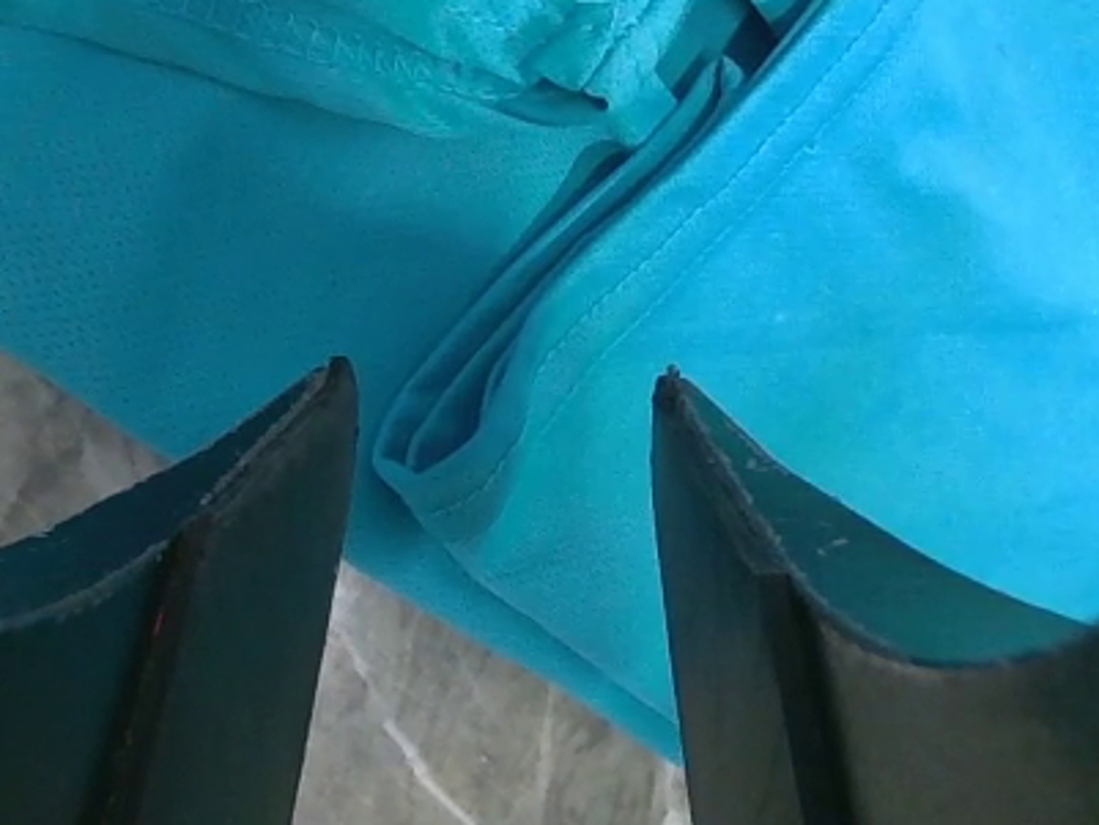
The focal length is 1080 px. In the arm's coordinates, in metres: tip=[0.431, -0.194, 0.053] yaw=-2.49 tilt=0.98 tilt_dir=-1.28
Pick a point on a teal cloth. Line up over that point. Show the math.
Teal cloth: pixel (522, 9)
Where the gripper would land: (426, 378)
Offset right in the image ≈ 0.010 m
Offset up in the image ≈ 0.059 m
Image right, in the arm's axes = (cos(yaw), sin(yaw)) = (cos(-2.49), sin(-2.49)) = (-0.795, -0.606)
Image up, in the arm's axes = (-sin(yaw), cos(yaw)) = (0.606, -0.795)
Move = offset right × image right + offset up × image up = 0.010 × (-0.795, -0.606) + 0.059 × (0.606, -0.795) = (0.028, -0.053) m
New position = tip + move = (0.431, -0.194) + (0.028, -0.053) = (0.459, -0.247) m
Distance to move = √(0.028² + (-0.053)²) = 0.060 m
Lined up to begin with (within 0.02 m)? 0.060 ≥ 0.02, so no
